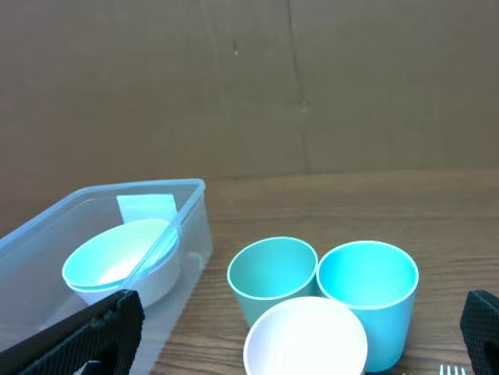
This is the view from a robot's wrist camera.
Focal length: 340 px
Is the teal cup at [368, 270] inside 0.47 m of the manipulator's finger tips?

Yes.

how far till the fingertips are even with the white cup at [306, 339]

0.089 m.

Homework: in the wrist camera image, how far above or below the gripper axis is the white cup at [306, 339]?

Down: 0.113 m.

What's the lateral misalignment of the white cup at [306, 339] relative to the jaws?

Right: 0.005 m.

